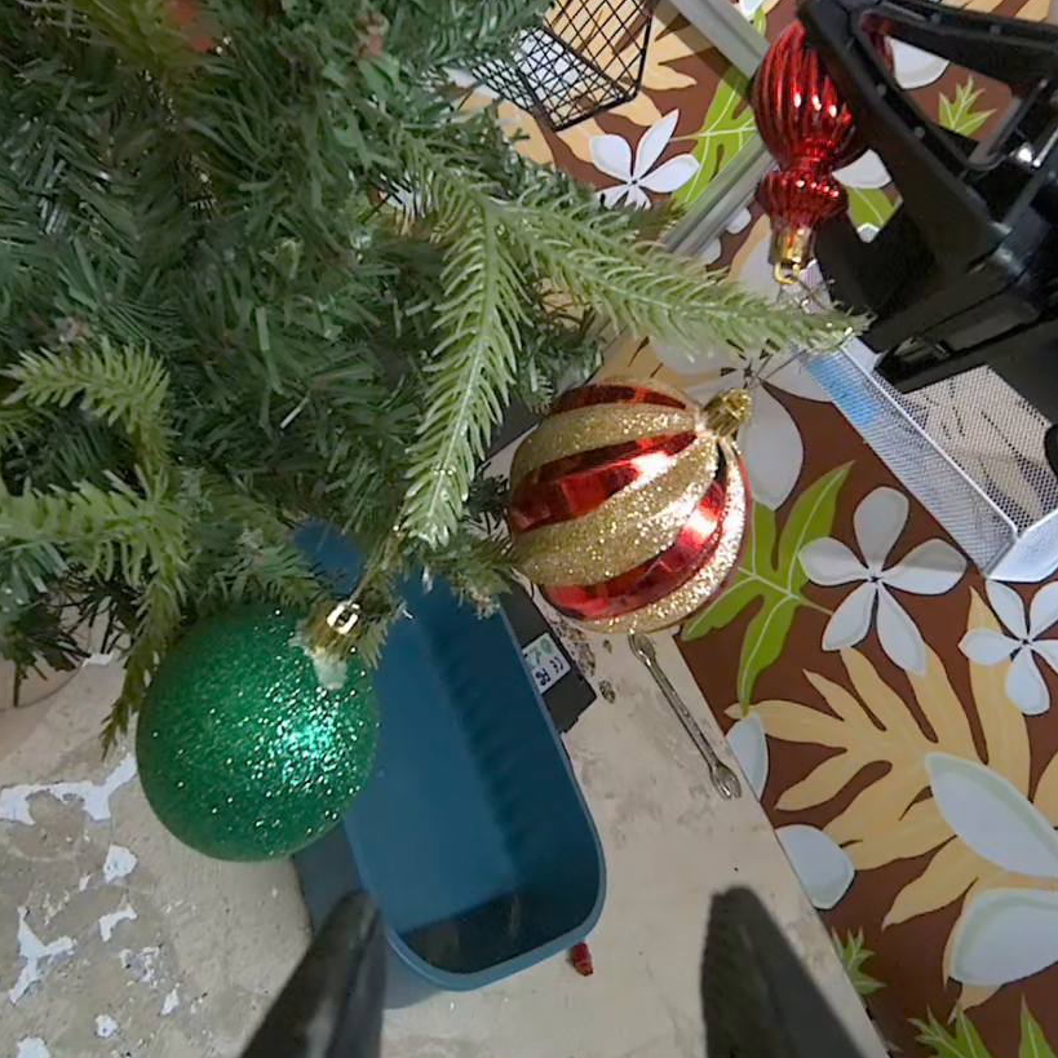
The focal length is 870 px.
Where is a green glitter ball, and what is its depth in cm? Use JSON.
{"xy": [247, 747], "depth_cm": 19.3}
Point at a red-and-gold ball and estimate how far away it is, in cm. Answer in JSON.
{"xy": [625, 473], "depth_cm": 24.1}
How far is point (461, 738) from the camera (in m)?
0.554
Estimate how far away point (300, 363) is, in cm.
22.0
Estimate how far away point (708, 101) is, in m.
0.820
